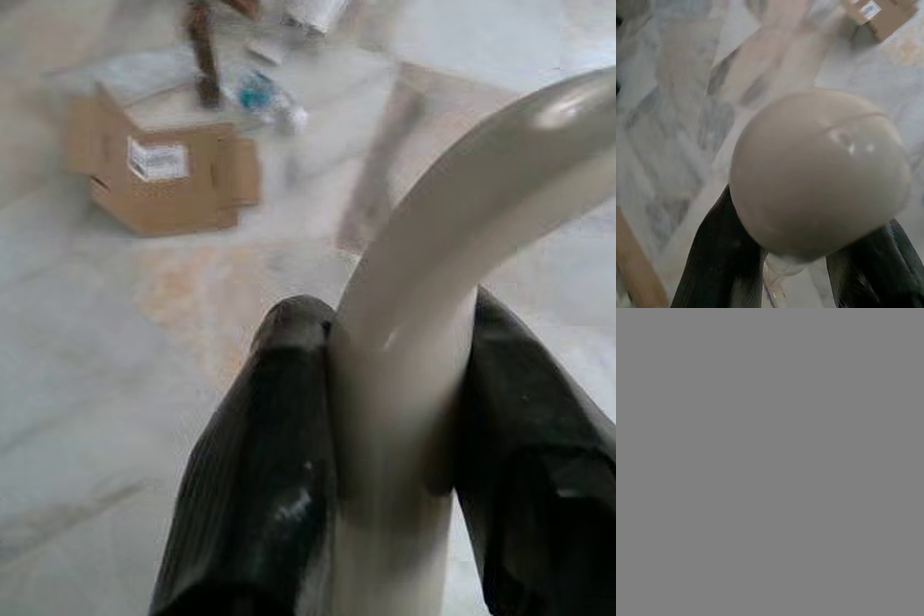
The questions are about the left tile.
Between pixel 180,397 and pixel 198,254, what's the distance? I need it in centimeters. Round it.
19 cm
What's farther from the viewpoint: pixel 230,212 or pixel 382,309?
pixel 230,212
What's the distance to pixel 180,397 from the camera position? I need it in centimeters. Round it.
66 cm
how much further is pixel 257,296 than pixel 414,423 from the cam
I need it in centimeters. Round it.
63 cm
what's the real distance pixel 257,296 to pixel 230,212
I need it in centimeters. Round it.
12 cm
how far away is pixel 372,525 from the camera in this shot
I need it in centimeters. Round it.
8 cm
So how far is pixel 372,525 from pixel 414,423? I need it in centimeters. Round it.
2 cm
